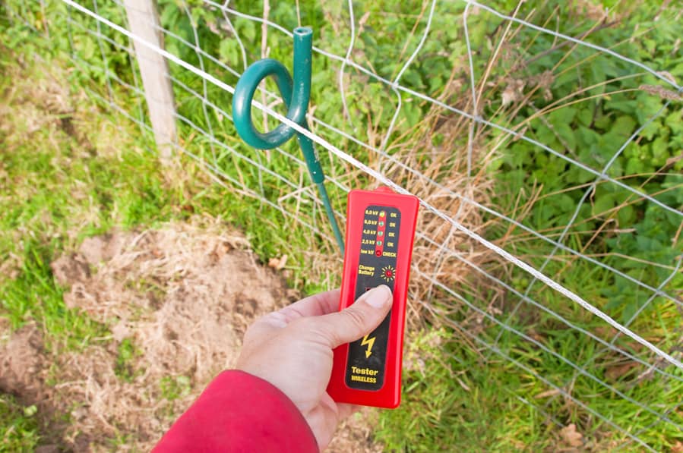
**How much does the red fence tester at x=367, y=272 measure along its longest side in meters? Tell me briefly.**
Taking its longest dimension, the red fence tester at x=367, y=272 measures about 0.190 metres.

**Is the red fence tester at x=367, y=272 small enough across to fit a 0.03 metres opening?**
no

